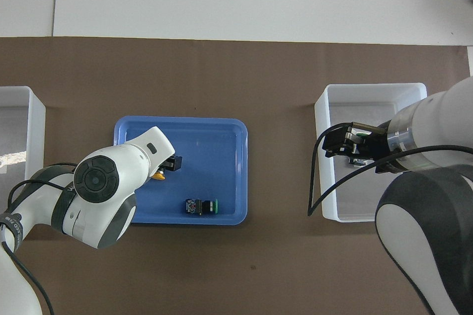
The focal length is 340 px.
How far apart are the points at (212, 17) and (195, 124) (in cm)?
31.7
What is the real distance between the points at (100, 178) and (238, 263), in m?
0.479
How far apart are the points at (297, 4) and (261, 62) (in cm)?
20.7
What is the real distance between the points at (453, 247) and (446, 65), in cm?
88.6
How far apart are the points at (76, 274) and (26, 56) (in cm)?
59.6
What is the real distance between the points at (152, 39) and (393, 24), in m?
0.670
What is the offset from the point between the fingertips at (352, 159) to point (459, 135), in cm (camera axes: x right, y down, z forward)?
-2.9, -1.2, -28.2
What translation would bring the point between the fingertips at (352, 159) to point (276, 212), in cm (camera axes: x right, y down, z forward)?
-7.4, 12.7, 25.9
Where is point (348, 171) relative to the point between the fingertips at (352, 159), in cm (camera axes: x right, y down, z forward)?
11.7, 2.2, 27.6
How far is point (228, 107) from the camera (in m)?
0.903
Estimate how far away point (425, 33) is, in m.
0.939
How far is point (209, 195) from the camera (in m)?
0.868
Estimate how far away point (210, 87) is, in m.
0.918
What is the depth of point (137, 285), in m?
0.844
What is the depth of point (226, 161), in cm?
88.7
